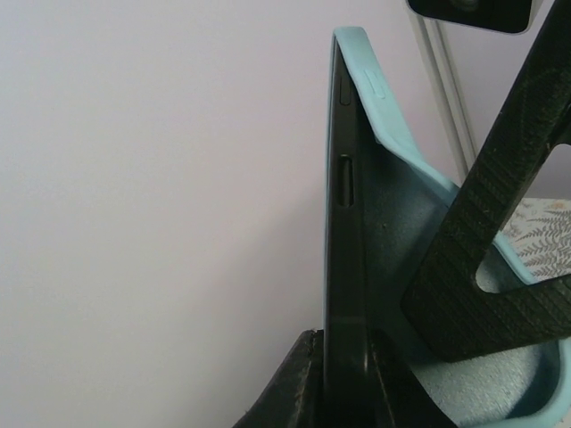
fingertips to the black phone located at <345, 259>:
1 in
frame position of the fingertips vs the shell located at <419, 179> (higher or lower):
lower
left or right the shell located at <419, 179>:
right
